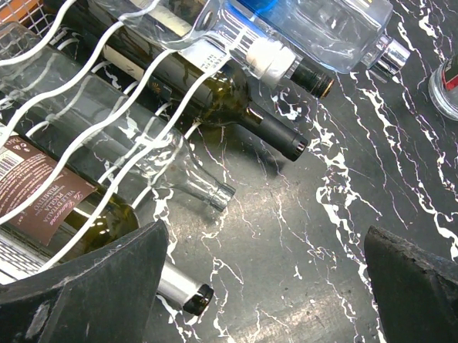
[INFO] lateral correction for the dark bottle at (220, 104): Left.
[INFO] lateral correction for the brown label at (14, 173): Left.
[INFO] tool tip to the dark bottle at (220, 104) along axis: 7.9 inches.
